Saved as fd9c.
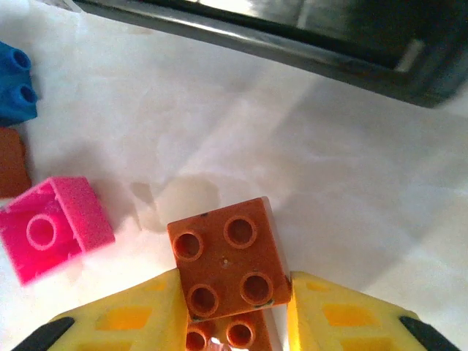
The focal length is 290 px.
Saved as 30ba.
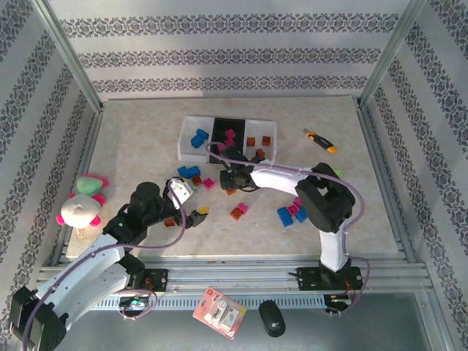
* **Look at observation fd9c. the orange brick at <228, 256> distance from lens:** 8.6 centimeters
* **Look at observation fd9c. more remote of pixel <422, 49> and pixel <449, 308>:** pixel <449, 308>
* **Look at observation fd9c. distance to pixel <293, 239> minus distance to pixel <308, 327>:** 4.7 centimeters
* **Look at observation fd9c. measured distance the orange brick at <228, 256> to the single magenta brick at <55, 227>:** 6.9 centimeters
